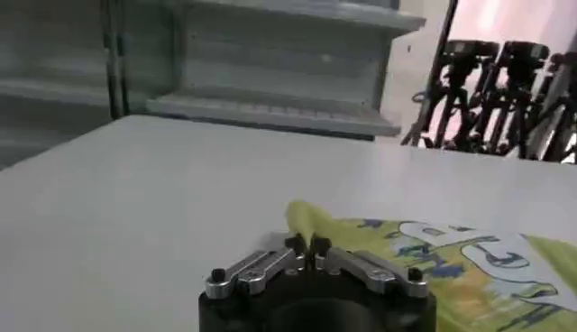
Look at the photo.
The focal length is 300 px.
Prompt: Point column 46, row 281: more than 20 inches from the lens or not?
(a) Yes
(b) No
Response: (b)

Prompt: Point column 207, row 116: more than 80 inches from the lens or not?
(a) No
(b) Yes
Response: (a)

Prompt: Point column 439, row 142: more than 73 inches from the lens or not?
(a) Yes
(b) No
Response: (b)

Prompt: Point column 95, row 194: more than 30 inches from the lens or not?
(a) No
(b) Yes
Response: (a)

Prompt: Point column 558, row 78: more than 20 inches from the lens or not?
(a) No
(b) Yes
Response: (b)

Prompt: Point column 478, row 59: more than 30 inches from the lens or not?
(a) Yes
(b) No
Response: (a)

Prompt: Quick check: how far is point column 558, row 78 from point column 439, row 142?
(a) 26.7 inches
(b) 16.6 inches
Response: (a)

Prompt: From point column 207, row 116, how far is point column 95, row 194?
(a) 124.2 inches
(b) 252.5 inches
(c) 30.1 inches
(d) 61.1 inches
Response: (c)

